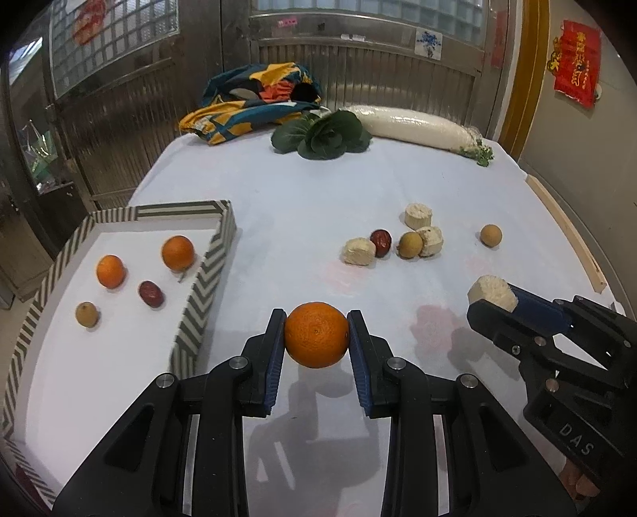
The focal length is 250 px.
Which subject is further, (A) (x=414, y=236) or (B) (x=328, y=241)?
(B) (x=328, y=241)

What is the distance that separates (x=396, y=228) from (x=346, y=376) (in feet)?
0.549

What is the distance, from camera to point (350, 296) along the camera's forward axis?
19.8 centimetres

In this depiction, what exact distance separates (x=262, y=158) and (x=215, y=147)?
12.7cm

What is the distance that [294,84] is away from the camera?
448 millimetres

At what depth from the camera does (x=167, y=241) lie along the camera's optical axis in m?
0.191

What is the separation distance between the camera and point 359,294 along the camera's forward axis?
0.200 metres

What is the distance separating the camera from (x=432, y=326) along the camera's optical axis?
0.178 meters

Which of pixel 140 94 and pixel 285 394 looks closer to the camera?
pixel 285 394

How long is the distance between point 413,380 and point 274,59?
0.689 m

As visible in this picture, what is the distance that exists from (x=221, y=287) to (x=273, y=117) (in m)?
0.387

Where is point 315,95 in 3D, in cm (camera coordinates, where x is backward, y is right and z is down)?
(-49.2, 0.1, -39.3)

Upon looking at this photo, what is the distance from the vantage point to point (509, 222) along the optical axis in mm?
277

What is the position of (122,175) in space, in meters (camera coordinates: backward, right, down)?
(-0.683, -0.738, -0.321)

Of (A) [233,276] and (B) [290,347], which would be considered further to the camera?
(A) [233,276]

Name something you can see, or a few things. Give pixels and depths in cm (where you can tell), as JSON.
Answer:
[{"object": "red date", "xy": [151, 293], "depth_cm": 17.3}, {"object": "long white radish", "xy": [421, 125], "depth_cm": 39.6}, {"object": "longan", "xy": [86, 314]}, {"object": "colourful cloth bag", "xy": [254, 103], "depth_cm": 41.4}, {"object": "wooden strip", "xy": [570, 232]}, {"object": "striped tray", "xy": [207, 286], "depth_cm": 17.7}]

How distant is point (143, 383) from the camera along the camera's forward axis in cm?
13.5

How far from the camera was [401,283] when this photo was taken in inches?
8.16
